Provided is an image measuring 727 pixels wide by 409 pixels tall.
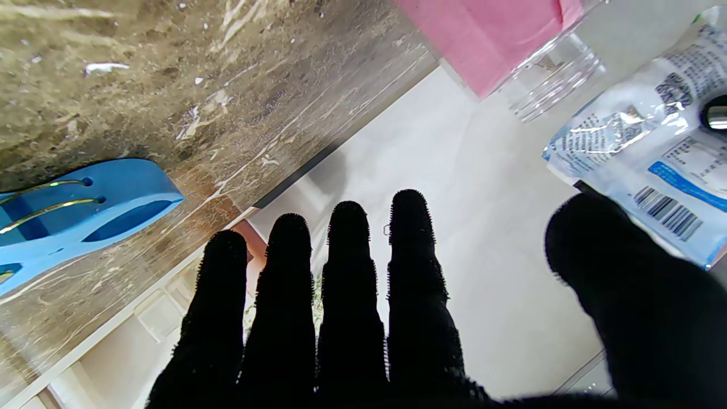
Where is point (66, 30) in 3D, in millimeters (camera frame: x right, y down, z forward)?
(-100, -60, 106)

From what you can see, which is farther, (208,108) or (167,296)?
(167,296)

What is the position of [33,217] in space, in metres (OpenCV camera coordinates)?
(-0.150, 0.007, 0.143)

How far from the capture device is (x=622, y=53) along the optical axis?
25.12 inches

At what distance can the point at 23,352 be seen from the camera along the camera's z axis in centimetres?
33.5

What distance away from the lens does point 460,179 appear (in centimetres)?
62.4

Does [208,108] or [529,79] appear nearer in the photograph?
[529,79]

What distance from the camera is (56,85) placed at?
121 millimetres

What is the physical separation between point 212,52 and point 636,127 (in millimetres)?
243

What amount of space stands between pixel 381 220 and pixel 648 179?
460 mm

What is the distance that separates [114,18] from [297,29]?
0.340ft

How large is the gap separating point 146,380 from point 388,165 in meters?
0.61

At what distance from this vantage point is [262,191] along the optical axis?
0.48 meters

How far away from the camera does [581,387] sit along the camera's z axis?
574mm

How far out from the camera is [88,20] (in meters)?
0.11

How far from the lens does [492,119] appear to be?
0.64m

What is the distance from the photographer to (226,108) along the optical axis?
21.3 centimetres

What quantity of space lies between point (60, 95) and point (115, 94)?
0.02m

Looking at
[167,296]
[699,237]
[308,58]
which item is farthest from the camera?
[167,296]

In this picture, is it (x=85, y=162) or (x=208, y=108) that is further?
(x=208, y=108)

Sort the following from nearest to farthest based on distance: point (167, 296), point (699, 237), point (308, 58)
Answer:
point (699, 237), point (308, 58), point (167, 296)

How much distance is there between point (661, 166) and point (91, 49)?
0.29 meters

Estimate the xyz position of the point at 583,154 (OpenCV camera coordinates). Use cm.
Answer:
(13.4, -2.8, 18.0)
